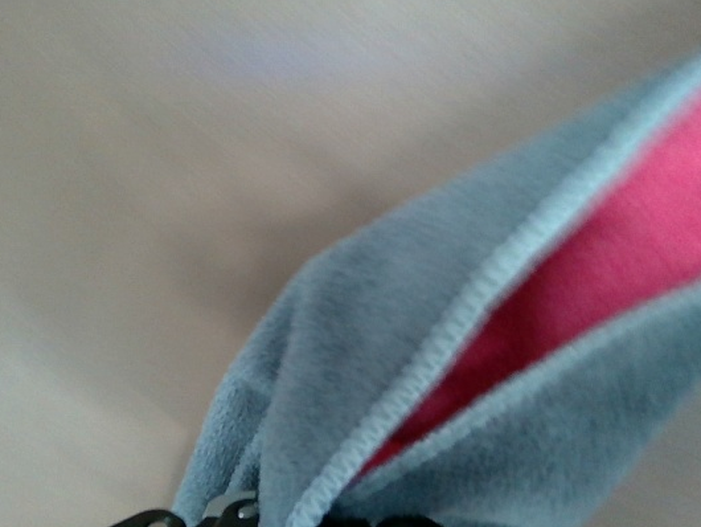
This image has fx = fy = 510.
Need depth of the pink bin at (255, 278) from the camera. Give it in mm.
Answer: I don't see a pink bin.
Say whether the spot at pixel (491, 106) sits closer to the lens than the spot at pixel (49, 254) does. (yes/no)
Answer: Yes.
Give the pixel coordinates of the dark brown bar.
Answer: There isn't a dark brown bar in this view.
Give a pixel on the cloth, and its distance along the optical axis in mm.
Answer: (435, 363), 110 millimetres
